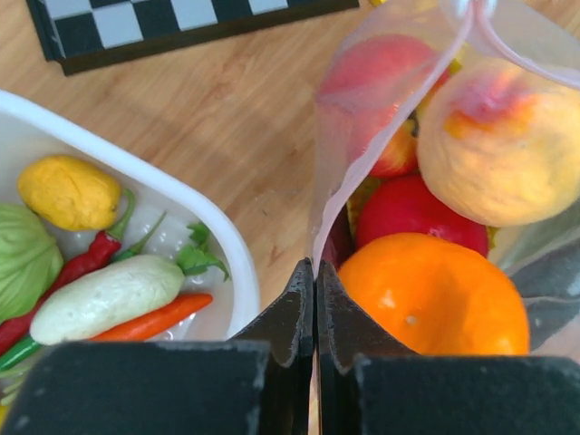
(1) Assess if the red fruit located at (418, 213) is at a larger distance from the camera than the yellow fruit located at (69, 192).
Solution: No
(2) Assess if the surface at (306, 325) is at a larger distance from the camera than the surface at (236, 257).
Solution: No
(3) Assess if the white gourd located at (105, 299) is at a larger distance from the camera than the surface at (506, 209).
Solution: Yes
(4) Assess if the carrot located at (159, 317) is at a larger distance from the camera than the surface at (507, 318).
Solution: Yes
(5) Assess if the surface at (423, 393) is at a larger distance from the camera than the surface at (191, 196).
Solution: No
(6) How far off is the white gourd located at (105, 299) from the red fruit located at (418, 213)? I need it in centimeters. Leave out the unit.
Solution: 28.3
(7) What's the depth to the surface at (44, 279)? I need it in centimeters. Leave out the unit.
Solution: 35.0
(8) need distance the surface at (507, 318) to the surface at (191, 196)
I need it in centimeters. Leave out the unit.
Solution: 20.6
